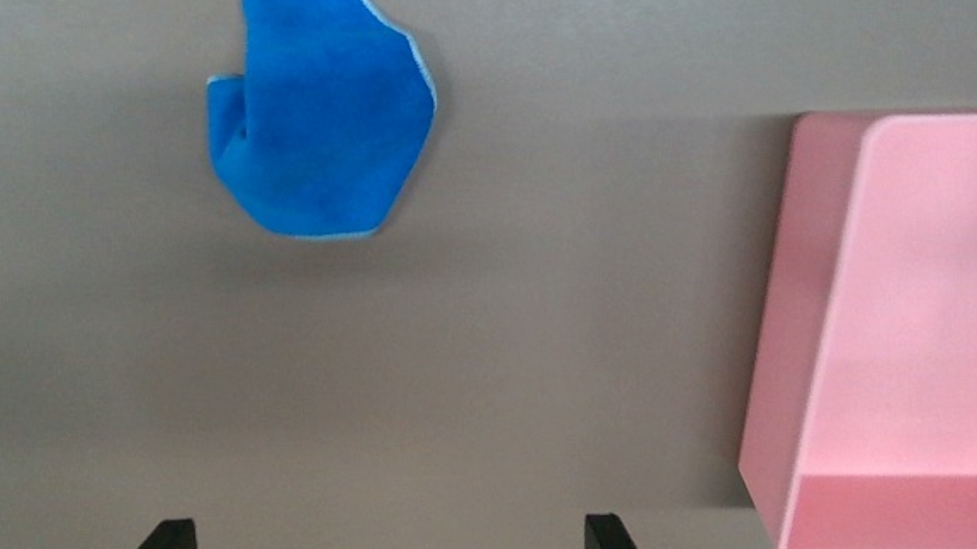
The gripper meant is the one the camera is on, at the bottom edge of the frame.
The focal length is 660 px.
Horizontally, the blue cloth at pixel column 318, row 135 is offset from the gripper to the left.
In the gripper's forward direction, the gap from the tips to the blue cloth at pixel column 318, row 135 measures 29.1 centimetres.
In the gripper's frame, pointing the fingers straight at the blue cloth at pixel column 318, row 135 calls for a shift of 6.5 centimetres left and 12.8 centimetres up.
